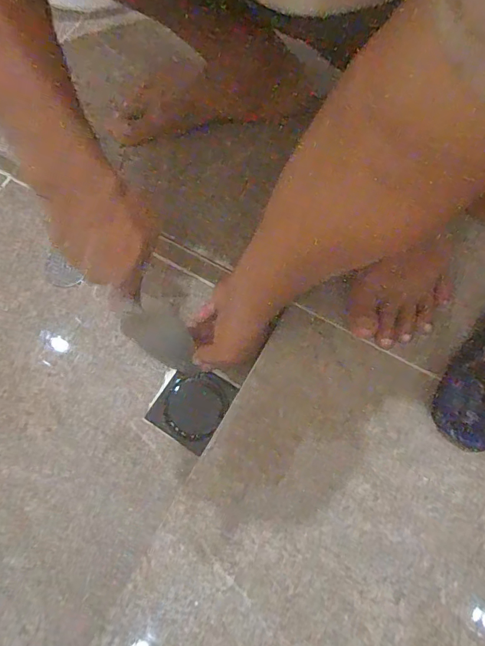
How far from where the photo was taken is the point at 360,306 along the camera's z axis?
18.70 inches

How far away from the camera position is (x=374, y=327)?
473mm

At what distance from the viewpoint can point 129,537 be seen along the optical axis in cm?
50.9

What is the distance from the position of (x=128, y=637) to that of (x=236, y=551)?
0.124 metres

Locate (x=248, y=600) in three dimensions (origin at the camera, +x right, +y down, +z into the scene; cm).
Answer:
(0.6, 26.6, 40.7)

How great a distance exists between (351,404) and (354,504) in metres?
0.100

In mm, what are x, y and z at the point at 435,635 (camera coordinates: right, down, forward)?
(178, 288, 393)

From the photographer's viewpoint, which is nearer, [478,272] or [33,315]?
[478,272]

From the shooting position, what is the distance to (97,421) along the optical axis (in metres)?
0.551

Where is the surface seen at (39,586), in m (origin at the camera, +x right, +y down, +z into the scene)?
(-0.236, 0.306, 0.496)

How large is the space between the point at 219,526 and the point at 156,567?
7.1 centimetres

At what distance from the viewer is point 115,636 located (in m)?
0.401

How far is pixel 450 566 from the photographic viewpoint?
0.410 metres

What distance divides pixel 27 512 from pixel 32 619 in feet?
0.376

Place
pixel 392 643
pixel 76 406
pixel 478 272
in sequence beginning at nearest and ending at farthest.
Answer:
1. pixel 392 643
2. pixel 478 272
3. pixel 76 406

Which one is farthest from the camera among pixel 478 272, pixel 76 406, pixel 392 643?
pixel 76 406

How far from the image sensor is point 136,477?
20.87 inches

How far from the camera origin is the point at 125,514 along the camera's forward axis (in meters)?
0.518

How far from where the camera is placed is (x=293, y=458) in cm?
44.7

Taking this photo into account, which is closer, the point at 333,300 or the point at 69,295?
the point at 333,300

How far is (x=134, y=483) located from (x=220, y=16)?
0.509 m

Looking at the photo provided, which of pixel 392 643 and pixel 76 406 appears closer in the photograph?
pixel 392 643

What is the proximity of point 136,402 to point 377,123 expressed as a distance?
0.429 meters
